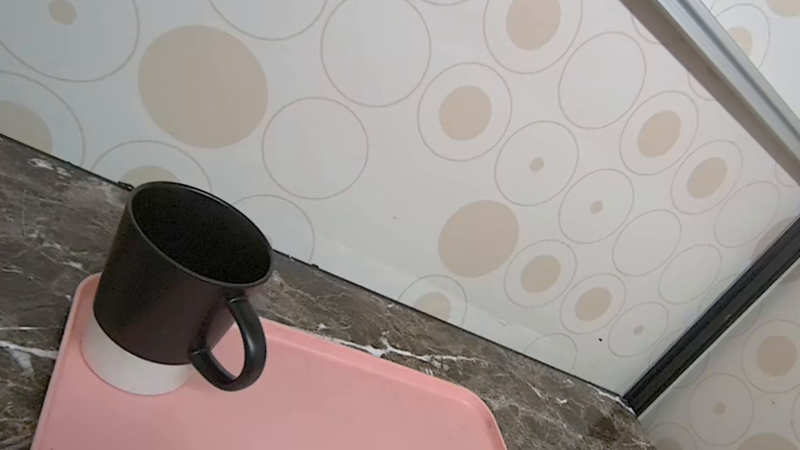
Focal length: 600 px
The matte black tapered mug at [179, 320] has a width of 3.5 inches.
The matte black tapered mug at [179, 320] lies at roughly 13.5 inches from the camera.
The handle at [232, 382] has a depth from the camera of 14.1 inches.
